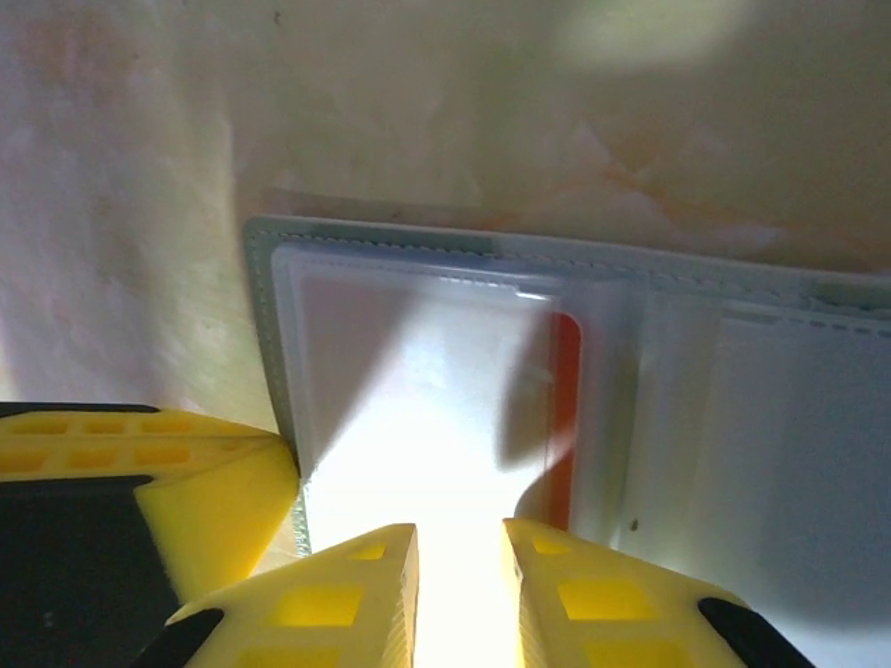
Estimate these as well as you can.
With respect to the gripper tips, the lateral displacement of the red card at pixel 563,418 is 16 millimetres right.
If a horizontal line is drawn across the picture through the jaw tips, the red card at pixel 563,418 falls above it.
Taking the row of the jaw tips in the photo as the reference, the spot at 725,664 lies below it.
